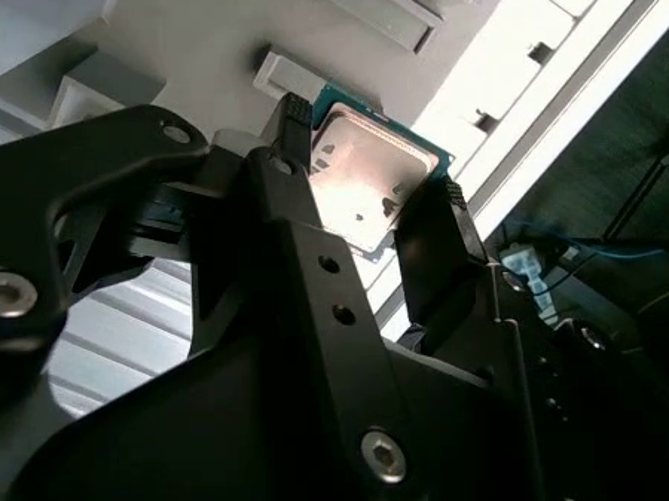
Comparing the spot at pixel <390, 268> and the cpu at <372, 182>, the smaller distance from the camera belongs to the cpu at <372, 182>.
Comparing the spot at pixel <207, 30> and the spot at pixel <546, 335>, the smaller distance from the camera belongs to the spot at pixel <546, 335>.
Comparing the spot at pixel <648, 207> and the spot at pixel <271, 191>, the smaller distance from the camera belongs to the spot at pixel <271, 191>.
